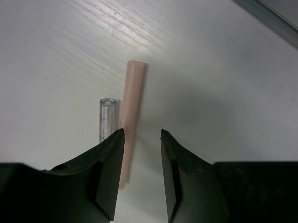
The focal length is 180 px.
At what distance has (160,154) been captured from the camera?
0.18 m

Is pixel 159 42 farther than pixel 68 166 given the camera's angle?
Yes

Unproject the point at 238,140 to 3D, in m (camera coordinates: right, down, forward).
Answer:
(0.078, 0.026, 0.162)

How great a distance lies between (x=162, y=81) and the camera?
148mm

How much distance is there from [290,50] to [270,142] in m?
0.08

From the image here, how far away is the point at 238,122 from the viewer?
0.507ft

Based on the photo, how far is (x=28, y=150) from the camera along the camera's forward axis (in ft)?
0.65

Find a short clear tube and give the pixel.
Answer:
[107,118]

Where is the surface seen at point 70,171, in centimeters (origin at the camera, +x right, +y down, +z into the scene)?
(-3.0, 2.2, 6.7)

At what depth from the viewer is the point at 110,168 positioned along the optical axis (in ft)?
0.33

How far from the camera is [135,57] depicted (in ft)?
0.47

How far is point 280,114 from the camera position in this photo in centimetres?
14.7

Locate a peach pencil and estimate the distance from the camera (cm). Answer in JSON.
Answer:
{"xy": [131, 112], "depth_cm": 15.8}

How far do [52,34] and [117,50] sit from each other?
0.05 metres

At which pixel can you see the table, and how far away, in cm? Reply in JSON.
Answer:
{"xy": [223, 70], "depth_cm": 13.9}

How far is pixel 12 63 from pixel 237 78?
190mm

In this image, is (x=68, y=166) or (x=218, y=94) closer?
(x=68, y=166)

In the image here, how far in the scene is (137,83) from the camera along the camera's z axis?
0.486ft

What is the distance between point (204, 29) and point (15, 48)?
6.12 inches
